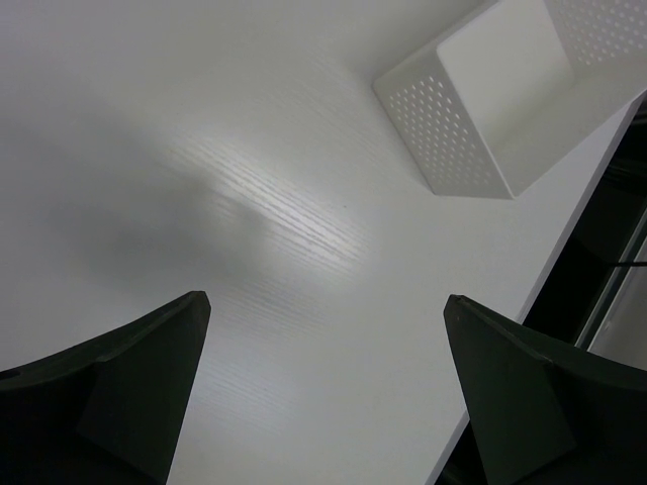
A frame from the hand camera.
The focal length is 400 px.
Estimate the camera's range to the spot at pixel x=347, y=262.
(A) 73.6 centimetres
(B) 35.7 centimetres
B
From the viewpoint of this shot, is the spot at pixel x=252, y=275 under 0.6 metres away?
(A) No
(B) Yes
B
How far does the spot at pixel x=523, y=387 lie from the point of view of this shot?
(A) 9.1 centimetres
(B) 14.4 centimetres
A
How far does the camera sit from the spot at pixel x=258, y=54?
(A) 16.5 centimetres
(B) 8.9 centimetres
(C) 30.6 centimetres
C
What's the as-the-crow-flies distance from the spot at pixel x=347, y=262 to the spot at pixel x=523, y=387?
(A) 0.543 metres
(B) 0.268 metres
B
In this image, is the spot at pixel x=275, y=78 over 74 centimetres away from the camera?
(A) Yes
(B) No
B
